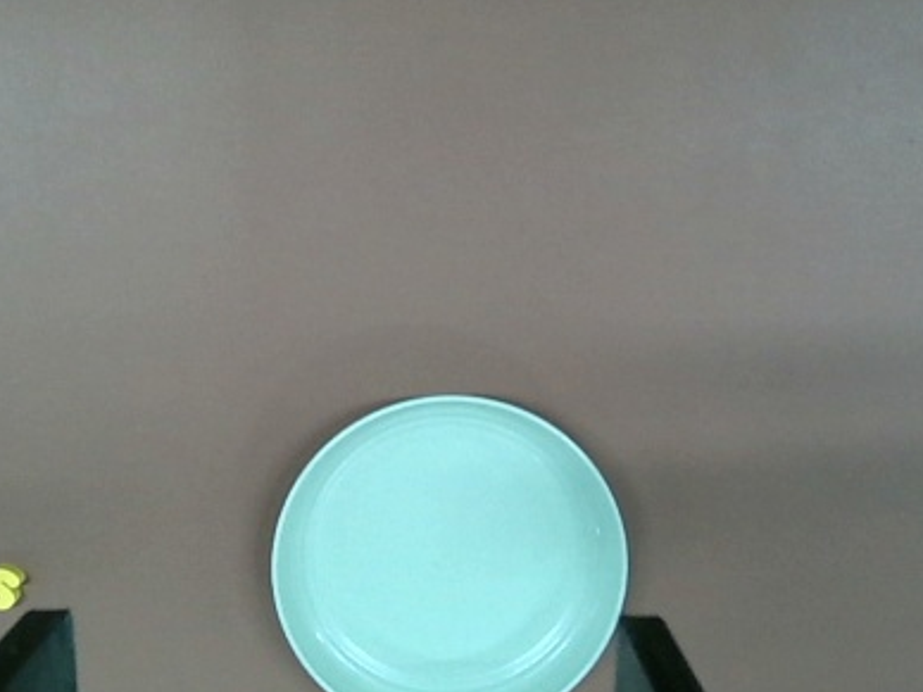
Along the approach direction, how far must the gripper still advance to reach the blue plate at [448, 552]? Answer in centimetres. 35.7 centimetres from the fingertips.
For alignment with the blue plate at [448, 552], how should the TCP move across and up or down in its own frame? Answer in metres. Shift 0.034 metres right and 0.128 metres down.
